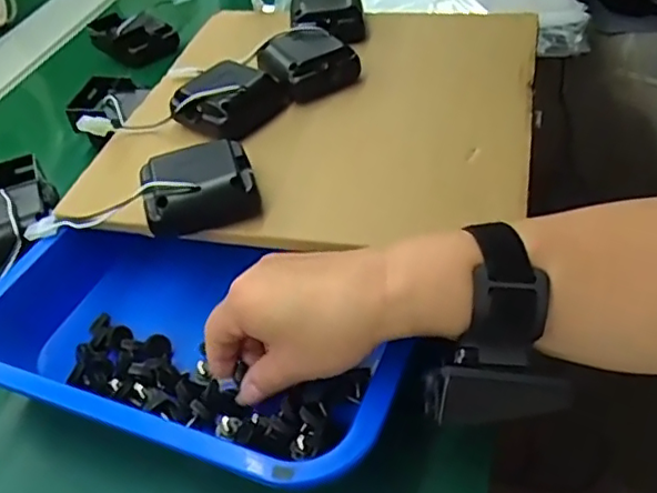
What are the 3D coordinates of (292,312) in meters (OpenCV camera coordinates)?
(-0.017, 0.032, 0.306)

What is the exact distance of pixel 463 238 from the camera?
0.313m

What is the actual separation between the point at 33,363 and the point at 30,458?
7.2 centimetres

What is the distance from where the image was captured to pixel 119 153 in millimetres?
492

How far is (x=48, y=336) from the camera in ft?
1.394

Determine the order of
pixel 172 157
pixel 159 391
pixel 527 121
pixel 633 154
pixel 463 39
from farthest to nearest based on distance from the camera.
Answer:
pixel 633 154 → pixel 463 39 → pixel 527 121 → pixel 172 157 → pixel 159 391

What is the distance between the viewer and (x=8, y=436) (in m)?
0.380

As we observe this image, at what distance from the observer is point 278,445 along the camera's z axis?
1.123ft

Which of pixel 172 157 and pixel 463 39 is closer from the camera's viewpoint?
pixel 172 157

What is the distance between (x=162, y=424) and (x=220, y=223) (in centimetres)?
13.2

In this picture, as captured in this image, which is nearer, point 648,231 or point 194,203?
point 648,231

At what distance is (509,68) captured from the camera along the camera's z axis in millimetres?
505

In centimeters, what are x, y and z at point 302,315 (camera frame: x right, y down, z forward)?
(-1.2, 3.3, 30.5)

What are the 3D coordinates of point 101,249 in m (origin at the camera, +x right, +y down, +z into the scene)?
(-0.152, 0.002, 0.429)

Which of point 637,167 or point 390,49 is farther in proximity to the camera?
point 637,167

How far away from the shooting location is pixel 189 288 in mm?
443

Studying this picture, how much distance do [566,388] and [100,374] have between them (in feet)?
0.869

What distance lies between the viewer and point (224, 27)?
0.622 metres

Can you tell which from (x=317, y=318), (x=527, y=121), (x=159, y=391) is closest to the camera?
(x=317, y=318)

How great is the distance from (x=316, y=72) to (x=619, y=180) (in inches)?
27.61

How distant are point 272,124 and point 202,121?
55mm

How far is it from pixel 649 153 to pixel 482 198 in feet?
2.371

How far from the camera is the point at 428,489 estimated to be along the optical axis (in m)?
0.321
